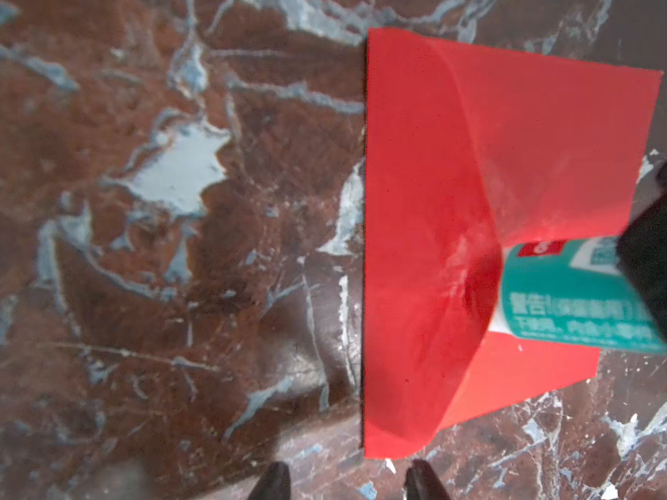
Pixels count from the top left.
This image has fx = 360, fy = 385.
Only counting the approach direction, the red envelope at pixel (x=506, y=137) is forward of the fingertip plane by 1.9 inches.
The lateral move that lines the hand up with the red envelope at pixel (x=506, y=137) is 1.8 inches to the right.
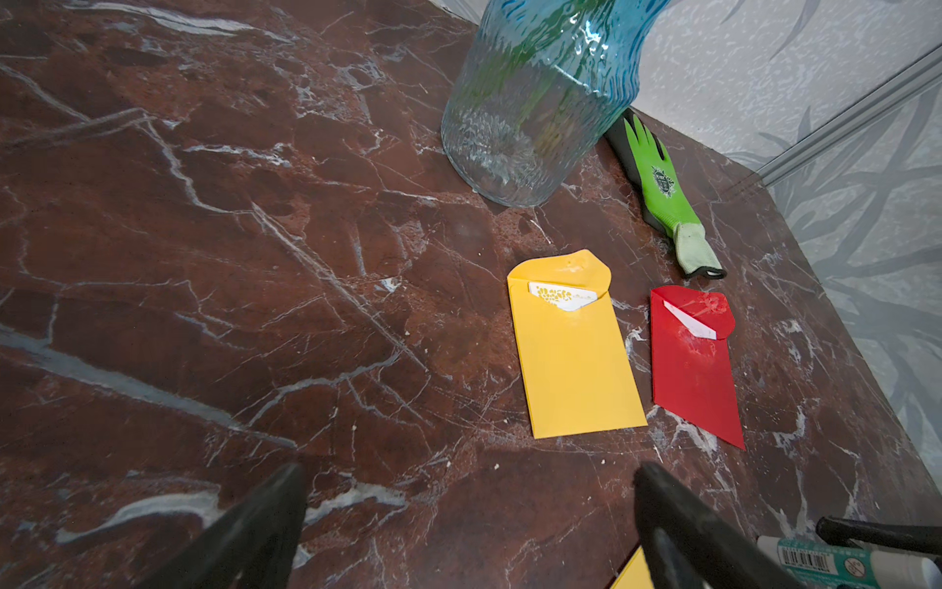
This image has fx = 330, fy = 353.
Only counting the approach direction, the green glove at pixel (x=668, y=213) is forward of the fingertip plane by 12.5 inches.
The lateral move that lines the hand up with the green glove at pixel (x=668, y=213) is 9.1 inches to the right.
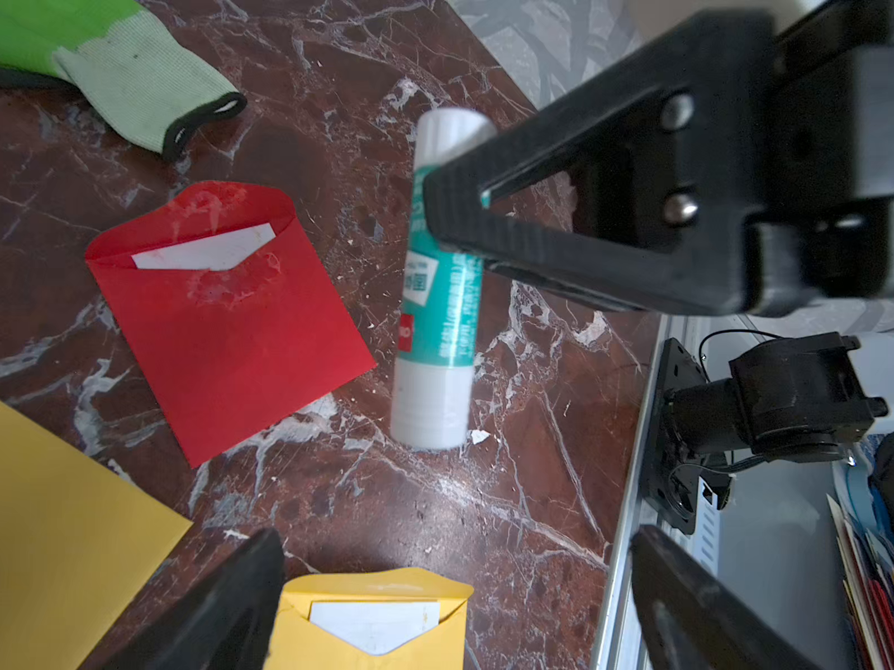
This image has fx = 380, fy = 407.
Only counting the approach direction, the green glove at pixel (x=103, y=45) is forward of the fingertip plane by 8.0 inches.
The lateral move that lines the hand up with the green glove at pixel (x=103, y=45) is 8.1 inches to the left.
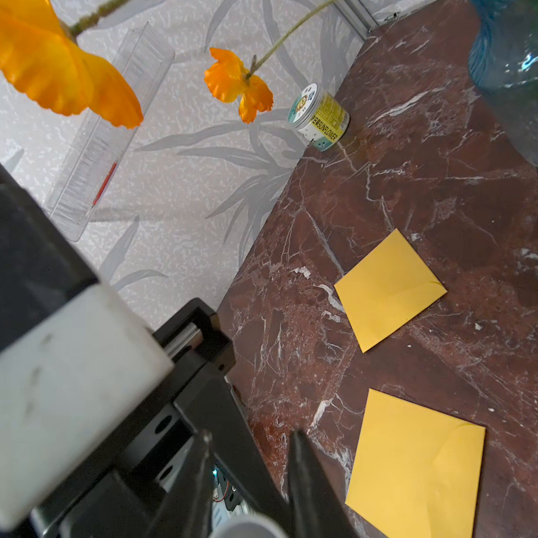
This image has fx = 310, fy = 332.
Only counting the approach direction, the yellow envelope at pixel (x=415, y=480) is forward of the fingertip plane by 4.1 inches.
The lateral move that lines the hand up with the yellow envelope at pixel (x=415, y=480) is 5.8 inches to the right.
